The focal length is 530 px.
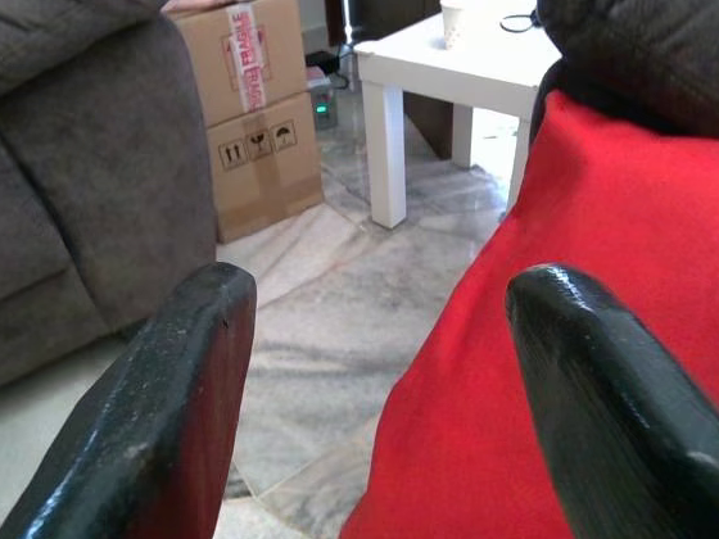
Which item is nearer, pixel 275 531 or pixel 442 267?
pixel 275 531

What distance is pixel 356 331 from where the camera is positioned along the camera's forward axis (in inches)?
31.74

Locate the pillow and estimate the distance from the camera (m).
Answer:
[663,32], 0.279 m

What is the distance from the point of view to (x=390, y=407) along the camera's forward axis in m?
0.369

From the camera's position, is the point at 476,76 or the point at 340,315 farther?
the point at 340,315

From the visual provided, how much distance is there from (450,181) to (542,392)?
3.390 ft

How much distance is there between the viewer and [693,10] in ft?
0.875

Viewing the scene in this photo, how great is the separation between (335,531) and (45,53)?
58.0 cm

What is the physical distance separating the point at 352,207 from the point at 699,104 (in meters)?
0.788

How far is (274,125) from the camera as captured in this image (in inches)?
36.18

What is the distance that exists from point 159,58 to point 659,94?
506 millimetres

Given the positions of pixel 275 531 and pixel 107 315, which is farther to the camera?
pixel 107 315

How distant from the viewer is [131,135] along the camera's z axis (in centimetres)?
60.0

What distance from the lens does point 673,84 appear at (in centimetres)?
28.2

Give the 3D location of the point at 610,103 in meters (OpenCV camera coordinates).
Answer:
(0.155, -0.103, 0.323)

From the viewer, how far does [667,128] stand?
0.299 metres

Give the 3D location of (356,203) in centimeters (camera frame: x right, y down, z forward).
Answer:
(-0.7, -13.4, 104.9)

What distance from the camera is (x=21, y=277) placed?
0.593 meters
